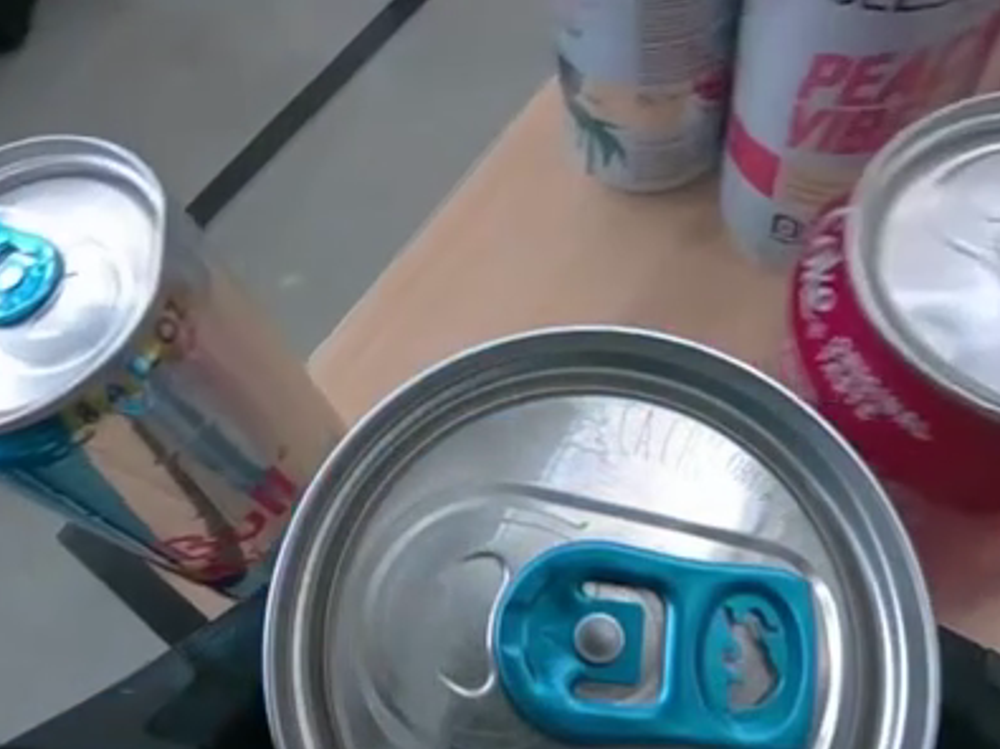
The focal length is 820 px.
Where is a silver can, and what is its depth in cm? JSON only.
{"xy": [606, 674], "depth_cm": 6.9}
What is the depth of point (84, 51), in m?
1.913
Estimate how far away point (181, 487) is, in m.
0.137
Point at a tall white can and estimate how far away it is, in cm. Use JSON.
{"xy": [864, 46], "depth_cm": 17.1}
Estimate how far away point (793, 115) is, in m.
0.198
